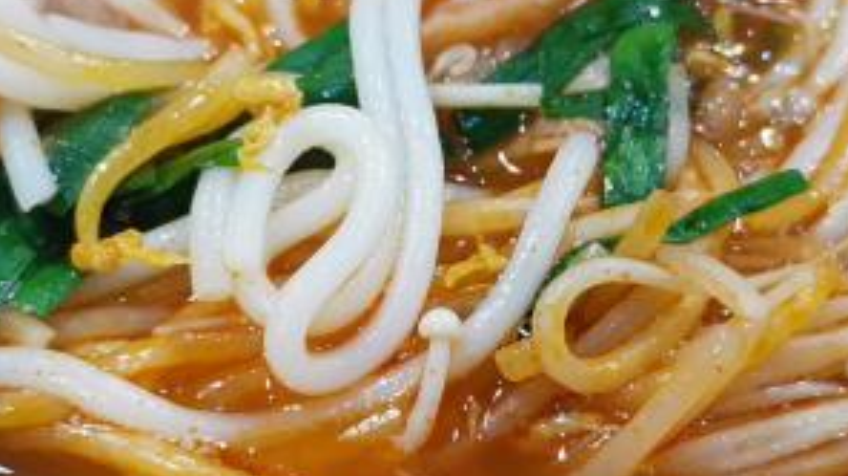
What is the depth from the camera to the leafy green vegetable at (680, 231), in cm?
15.3
